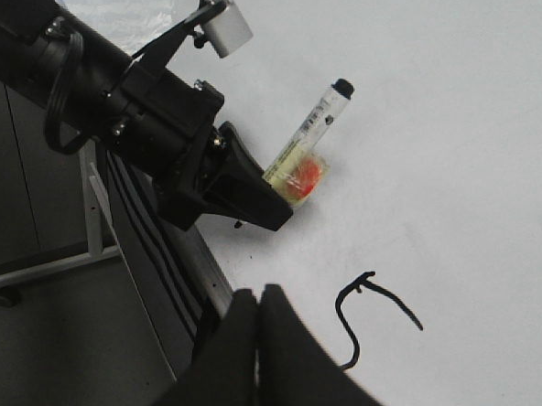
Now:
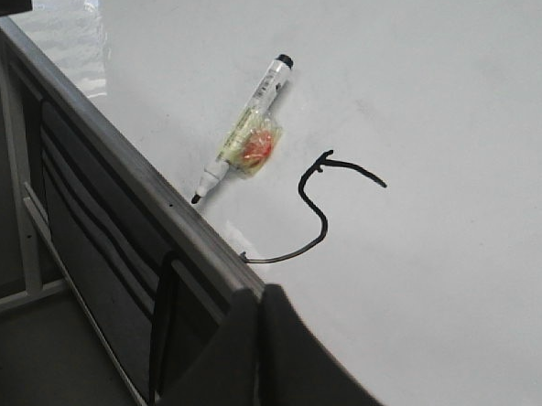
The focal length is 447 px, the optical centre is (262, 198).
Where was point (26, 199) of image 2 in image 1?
[91, 178]
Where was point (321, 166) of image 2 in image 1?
[361, 287]
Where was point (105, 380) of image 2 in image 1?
[153, 345]
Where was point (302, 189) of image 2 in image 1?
[339, 306]
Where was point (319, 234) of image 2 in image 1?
[349, 360]
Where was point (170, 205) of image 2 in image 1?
[213, 285]
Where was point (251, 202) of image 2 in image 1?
hidden
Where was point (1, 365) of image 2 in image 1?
[64, 317]
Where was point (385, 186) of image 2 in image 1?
[422, 328]
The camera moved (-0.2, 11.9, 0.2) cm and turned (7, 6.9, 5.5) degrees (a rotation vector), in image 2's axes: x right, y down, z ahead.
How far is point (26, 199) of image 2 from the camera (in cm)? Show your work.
Same point in image 1: (91, 178)
Lens distortion: small
With the camera's turn undone = (91, 178) rotated by (-7, -6.9, -5.5) degrees = (27, 253)
Parallax in y = 253 − 199 = 54 px
Pixels from centre = 253 − 198 = 55 px
Depth = (focal length × move down − pixels from centre × move ahead) ÷ parallax = (447 × 11.9 − 55 × 0.2) ÷ 54 = (5319.3 − 11) ÷ 54 = 5308.3 ÷ 54 = 98.3 cm
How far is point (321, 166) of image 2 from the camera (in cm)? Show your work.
Same point in image 1: (361, 287)
Lens distortion: small
With the camera's turn undone = (361, 287) rotated by (-7, -6.9, -5.5) degrees = (319, 335)
Parallax in y = 335 − 166 = 169 px
Pixels from centre = 335 − 198 = 137 px
Depth = (focal length × move down − pixels from centre × move ahead) ÷ parallax = (447 × 11.9 − 137 × 0.2) ÷ 169 = (5319.3 − 27.4) ÷ 169 = 5291.9 ÷ 169 = 31.3 cm
